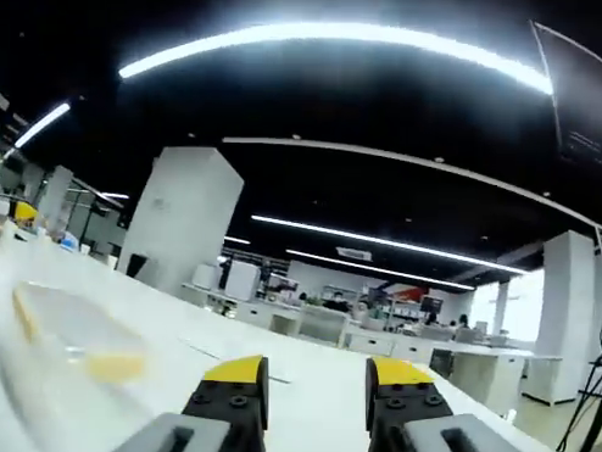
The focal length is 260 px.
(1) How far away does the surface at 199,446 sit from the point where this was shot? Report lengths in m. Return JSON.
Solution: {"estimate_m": 0.04}
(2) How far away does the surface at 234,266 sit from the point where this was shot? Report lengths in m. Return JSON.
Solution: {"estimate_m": 2.71}
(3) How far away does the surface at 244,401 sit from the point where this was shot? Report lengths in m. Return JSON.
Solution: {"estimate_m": 0.07}
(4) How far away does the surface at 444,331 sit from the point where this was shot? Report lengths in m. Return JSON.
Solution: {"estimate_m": 3.16}
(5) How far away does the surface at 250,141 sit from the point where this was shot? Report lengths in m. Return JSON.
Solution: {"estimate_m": 3.12}
